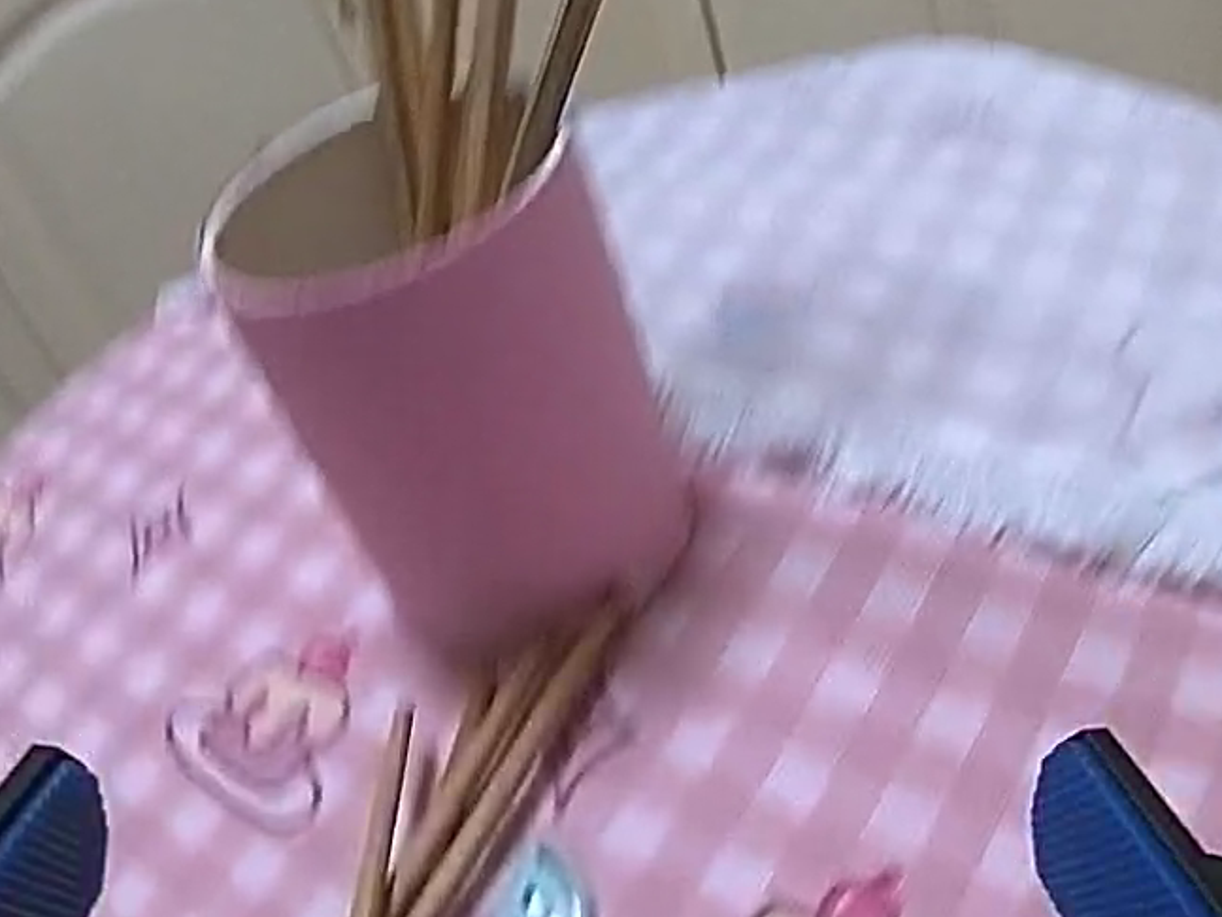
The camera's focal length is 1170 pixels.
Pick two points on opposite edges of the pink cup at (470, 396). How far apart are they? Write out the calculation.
True size ≈ 12.8 cm
Edge pixels: (342, 103), (566, 616)
Size in pixels = sqrt((566 - 342)^2 + (616 - 103)^2) = 560 px
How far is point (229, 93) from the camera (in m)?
1.12
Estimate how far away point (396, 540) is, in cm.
25.0
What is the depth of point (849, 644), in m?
0.25
